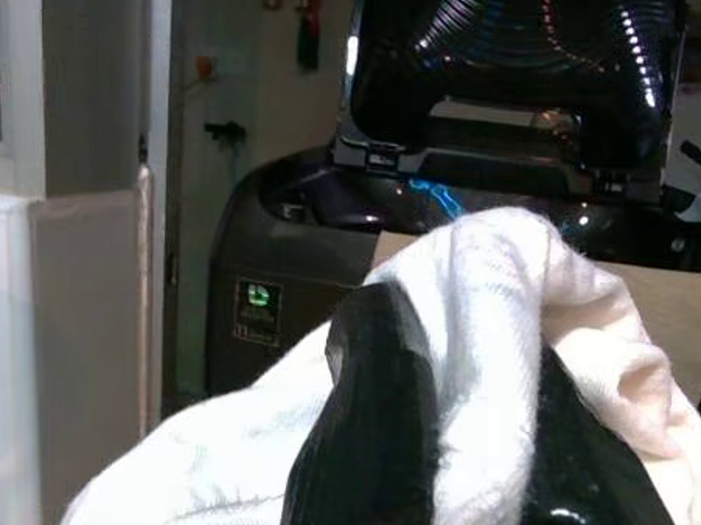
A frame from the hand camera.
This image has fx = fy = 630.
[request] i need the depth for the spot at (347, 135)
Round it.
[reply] 0.89 m.
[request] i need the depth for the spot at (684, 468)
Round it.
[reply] 0.09 m.
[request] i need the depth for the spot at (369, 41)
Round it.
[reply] 0.89 m.
